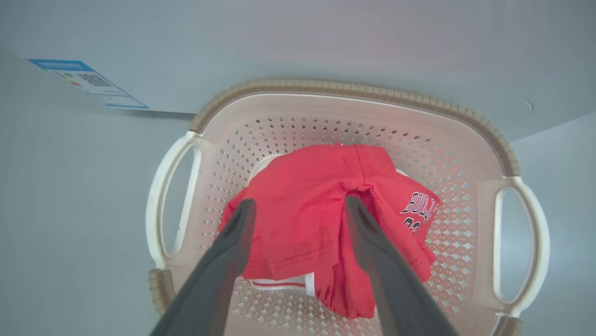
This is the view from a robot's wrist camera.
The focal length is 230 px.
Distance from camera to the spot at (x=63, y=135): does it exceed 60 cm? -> No.
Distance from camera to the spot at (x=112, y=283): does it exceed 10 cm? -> Yes.
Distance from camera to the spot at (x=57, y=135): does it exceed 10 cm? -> Yes.
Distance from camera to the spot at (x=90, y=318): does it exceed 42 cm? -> No.
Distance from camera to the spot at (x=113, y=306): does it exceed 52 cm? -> No.
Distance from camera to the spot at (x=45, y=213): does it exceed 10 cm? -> Yes.
